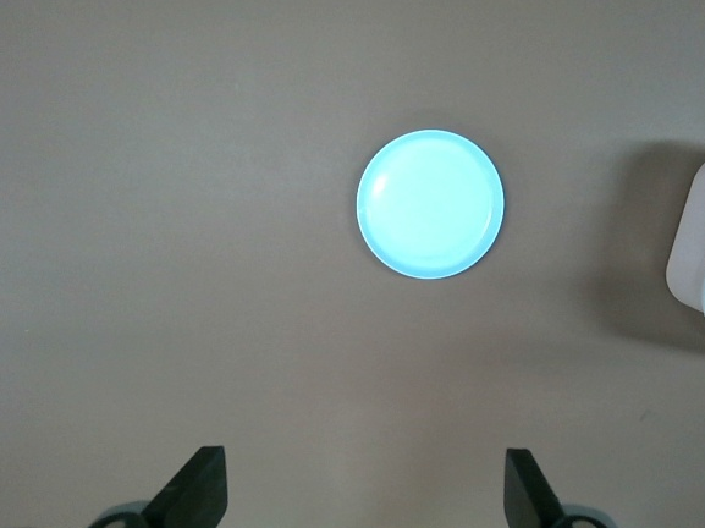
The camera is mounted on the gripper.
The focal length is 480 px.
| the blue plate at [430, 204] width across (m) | 0.185 |
